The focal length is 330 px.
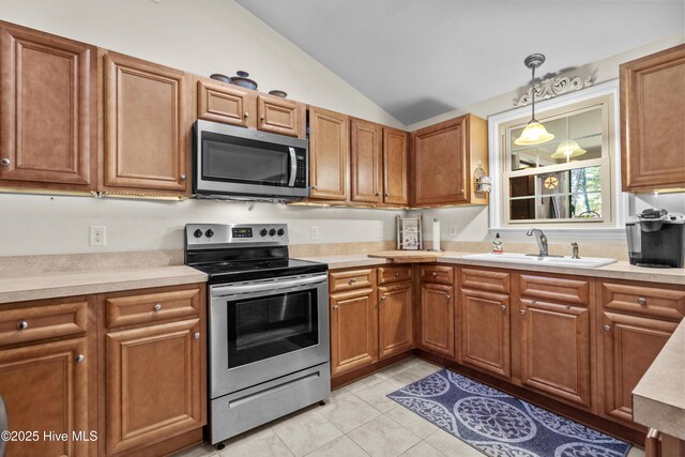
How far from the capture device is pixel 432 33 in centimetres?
248

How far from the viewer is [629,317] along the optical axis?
1.79 metres

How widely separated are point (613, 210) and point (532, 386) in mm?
1397

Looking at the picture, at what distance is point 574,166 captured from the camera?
2.63 m

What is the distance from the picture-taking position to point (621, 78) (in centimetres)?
204

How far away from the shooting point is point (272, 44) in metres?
2.80

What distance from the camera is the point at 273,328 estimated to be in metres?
2.05

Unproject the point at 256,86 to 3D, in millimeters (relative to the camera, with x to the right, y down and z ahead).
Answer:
(-633, -1045, 2398)

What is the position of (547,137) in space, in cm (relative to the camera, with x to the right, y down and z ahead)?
(150, -67, 239)

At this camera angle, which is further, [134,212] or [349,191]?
[349,191]

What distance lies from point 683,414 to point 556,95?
9.12ft

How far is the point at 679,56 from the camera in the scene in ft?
6.04

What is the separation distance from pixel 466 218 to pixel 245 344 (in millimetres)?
2341

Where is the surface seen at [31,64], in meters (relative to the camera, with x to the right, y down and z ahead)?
(-1.57, -0.83, 1.65)

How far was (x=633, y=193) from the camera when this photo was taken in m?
2.15

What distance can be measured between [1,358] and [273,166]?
167 cm

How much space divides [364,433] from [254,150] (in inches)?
76.5

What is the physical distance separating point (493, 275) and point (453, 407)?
0.95 meters

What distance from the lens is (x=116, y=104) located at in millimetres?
1854

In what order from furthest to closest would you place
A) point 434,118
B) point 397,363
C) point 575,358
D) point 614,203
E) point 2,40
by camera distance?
point 434,118 > point 397,363 > point 614,203 > point 575,358 > point 2,40

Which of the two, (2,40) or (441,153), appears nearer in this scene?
(2,40)

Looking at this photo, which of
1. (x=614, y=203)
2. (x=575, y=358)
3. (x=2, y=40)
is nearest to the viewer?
(x=2, y=40)

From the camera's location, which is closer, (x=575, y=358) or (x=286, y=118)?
(x=575, y=358)
